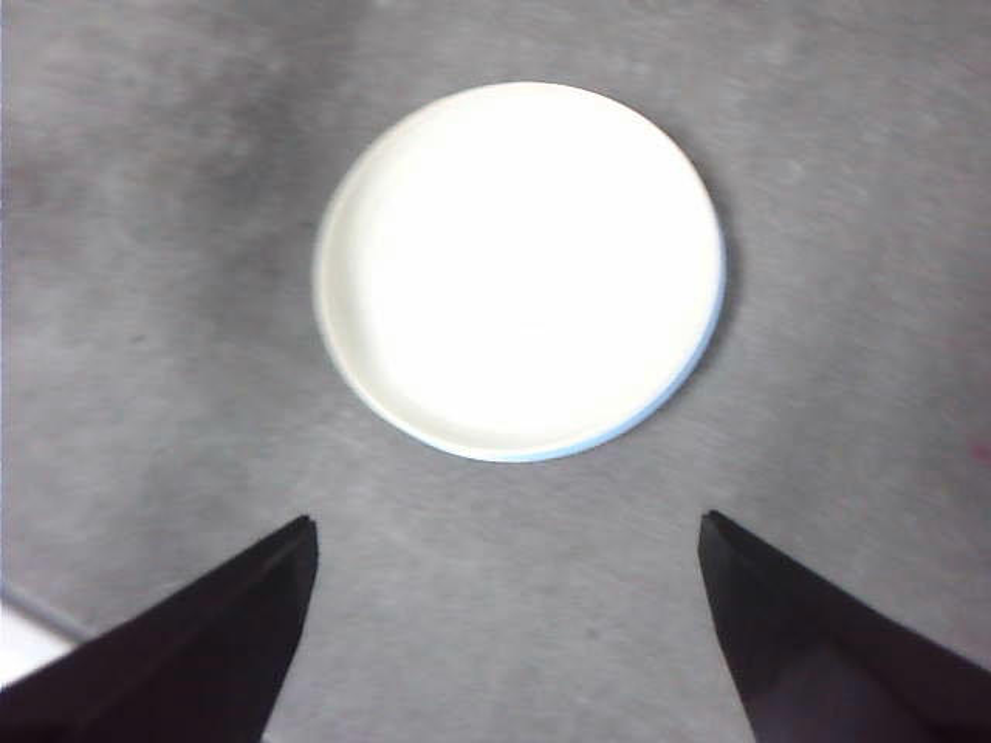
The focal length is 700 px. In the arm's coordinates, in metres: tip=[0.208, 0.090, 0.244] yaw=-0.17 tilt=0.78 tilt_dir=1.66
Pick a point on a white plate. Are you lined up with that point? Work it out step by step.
White plate: at (517, 271)
Going straight down, the gripper lands at: (622, 603)
Gap right in the image ≈ -0.046 m
Gap up in the image ≈ 0.174 m
Image right, in the arm's axes = (cos(yaw), sin(yaw)) = (cos(-0.17), sin(-0.17)) = (0.986, -0.169)
Image up, in the arm's axes = (-sin(yaw), cos(yaw)) = (0.169, 0.986)
Move = gap right · image right + gap up · image up = -0.046 · (0.986, -0.169) + 0.174 · (0.169, 0.986) = (-0.016, 0.179) m
New position = tip + move = (0.208, 0.090) + (-0.016, 0.179) = (0.192, 0.269) m
Distance to move = √((-0.016)² + 0.179²) = 0.180 m
Lined up (within 0.02 m)? 0.180 ≥ 0.02, so no
